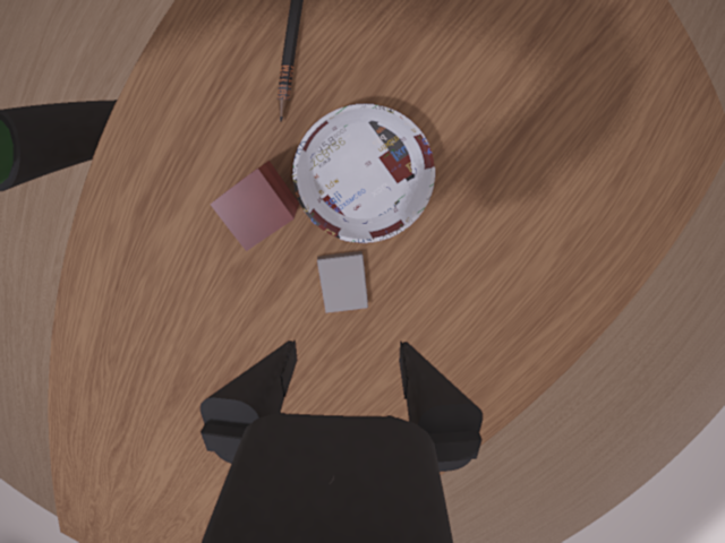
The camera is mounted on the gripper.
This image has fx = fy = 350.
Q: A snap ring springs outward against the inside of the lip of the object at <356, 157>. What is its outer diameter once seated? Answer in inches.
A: 4.1
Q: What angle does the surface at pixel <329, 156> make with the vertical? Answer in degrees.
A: 90
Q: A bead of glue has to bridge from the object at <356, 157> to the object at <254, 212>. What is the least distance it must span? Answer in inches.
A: 0.2
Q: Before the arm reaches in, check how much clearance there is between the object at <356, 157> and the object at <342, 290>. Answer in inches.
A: 0.9
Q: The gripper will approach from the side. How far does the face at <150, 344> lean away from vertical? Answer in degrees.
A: 90
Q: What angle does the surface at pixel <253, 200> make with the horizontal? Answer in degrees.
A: 0
